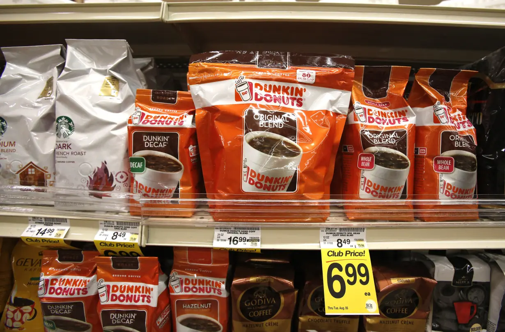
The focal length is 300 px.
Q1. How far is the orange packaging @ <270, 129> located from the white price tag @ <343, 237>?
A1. I'd say 19.4 centimetres.

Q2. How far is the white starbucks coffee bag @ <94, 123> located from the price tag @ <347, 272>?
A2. I'd say 46.1 centimetres.

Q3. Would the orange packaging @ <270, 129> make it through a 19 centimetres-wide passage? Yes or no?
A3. no

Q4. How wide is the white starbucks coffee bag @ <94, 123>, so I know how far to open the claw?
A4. It measures about 11.5 centimetres.

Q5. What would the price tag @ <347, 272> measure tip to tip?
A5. close to 13.0 centimetres

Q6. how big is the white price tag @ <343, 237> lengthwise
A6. Approximately 7.0 centimetres.

